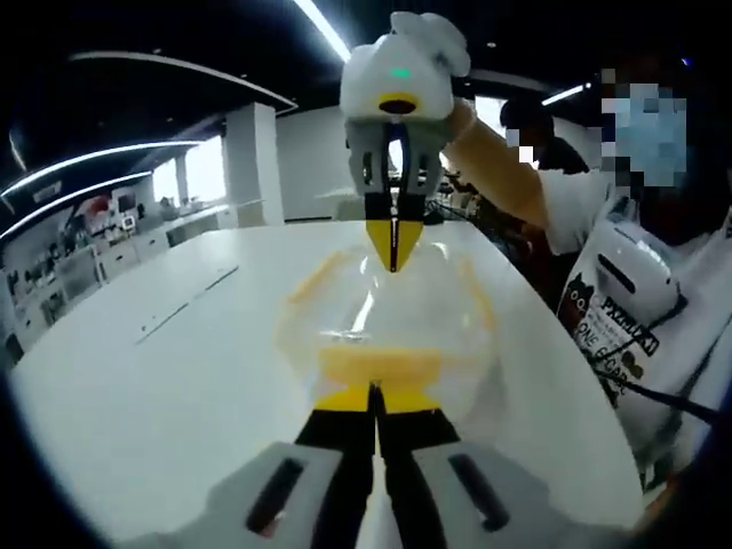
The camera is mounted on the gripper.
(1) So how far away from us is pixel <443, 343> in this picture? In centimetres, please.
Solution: Around 23.3 centimetres.
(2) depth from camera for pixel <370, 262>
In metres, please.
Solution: Around 0.463 metres.
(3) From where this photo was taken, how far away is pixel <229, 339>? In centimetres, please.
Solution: Around 25.5 centimetres.
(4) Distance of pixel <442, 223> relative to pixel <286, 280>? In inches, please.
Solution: Around 21.9 inches.
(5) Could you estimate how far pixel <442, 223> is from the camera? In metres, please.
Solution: Around 0.775 metres.
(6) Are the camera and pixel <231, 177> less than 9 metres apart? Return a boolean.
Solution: True
